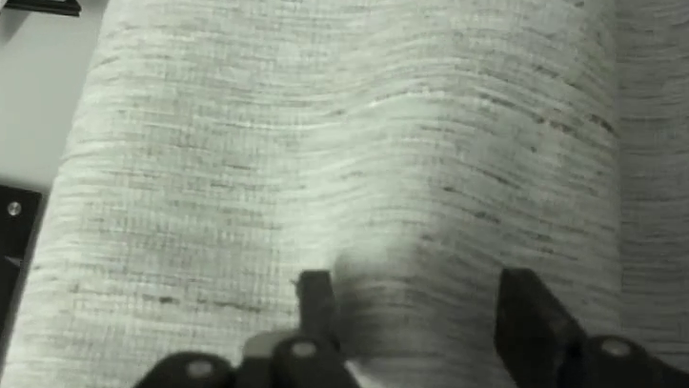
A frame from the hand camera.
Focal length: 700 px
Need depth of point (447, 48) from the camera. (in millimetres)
205
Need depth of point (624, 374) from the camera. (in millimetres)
120
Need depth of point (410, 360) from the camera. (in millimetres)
169
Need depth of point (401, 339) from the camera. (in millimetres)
171
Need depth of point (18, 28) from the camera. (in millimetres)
1346
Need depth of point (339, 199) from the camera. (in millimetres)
191
